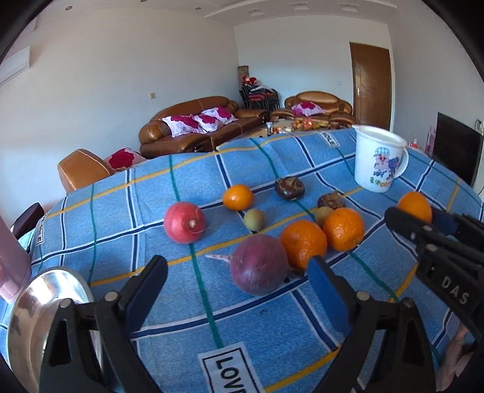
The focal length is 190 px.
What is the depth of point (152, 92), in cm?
211.1
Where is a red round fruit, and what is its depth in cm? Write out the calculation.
Location: (184, 222)
Edges: (184, 201), (184, 244)
Apparent span = 244 − 201 = 43 px
True span ≈ 4.8 cm
Depth = focal length × true span ÷ apparent span = 190 × 4.8 ÷ 43 = 21.2 cm
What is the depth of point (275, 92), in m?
3.42
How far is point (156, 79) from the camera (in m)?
2.09
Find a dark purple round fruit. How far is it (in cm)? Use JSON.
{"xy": [260, 264], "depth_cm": 13.0}
